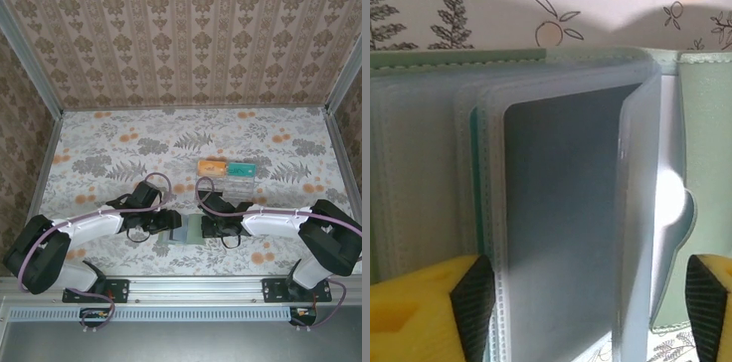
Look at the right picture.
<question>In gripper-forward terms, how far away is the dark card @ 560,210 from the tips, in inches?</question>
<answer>Approx. 0.8 in.</answer>
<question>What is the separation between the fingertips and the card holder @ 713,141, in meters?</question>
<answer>My estimate: 0.063 m.</answer>
